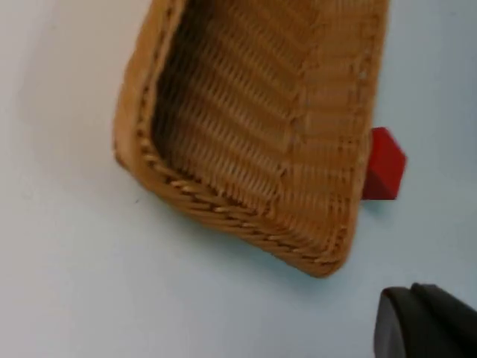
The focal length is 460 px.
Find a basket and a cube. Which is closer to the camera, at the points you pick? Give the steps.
Basket: pixel (261, 127), depth ≈ 36.4 cm
Cube: pixel (385, 165), depth ≈ 41.6 cm
Comparison: 36.4 < 41.6
Closer: basket
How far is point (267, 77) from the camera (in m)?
0.374
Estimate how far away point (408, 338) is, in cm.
9.5
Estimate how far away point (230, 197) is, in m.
0.332
